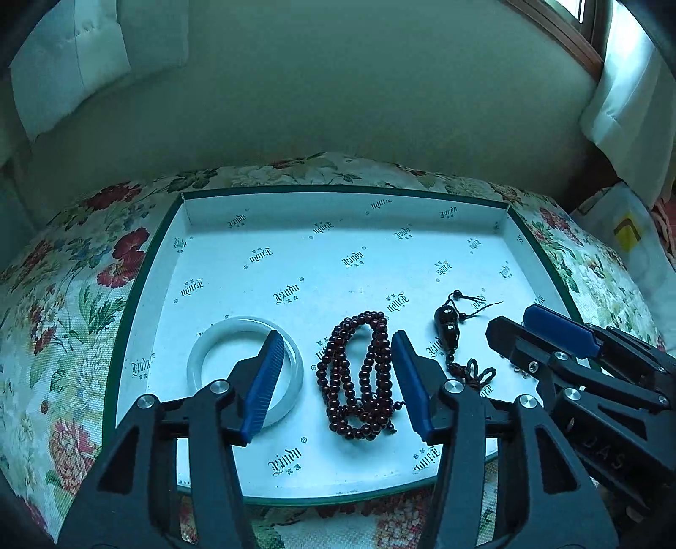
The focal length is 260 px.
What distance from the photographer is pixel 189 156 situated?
0.337m

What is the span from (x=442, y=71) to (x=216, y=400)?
0.472 metres

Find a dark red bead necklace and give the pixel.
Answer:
(359,376)

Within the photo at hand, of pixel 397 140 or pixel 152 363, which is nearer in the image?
pixel 152 363

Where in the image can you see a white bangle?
[199, 357]

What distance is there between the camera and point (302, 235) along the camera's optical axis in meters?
0.216

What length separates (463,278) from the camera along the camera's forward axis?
20.4 centimetres

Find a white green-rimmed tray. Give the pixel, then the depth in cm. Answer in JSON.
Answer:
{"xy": [296, 477], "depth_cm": 10.4}

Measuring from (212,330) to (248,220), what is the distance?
110 mm

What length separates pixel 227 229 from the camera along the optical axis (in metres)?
0.213

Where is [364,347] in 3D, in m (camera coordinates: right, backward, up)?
(0.017, -0.158, -0.047)

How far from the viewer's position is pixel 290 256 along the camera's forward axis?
0.200 metres

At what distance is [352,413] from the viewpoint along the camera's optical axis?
0.126m

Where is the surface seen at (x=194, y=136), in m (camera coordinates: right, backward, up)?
(-0.221, -0.317, 0.211)

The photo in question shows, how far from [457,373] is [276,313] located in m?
0.125

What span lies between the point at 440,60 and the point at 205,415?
1.560 ft

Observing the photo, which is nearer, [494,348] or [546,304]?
[494,348]

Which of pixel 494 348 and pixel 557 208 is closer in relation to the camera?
pixel 494 348

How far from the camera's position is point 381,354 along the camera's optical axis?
0.136 meters

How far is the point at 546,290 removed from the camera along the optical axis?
186mm
